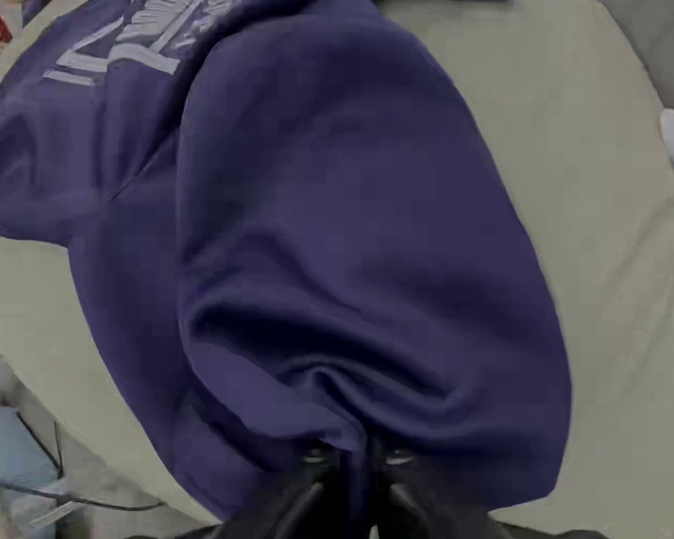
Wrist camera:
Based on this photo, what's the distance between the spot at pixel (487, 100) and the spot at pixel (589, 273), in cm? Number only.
12.2

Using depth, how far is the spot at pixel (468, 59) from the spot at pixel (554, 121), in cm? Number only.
7.3

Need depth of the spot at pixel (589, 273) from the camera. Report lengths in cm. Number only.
13.0

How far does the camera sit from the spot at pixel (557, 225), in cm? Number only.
13.5

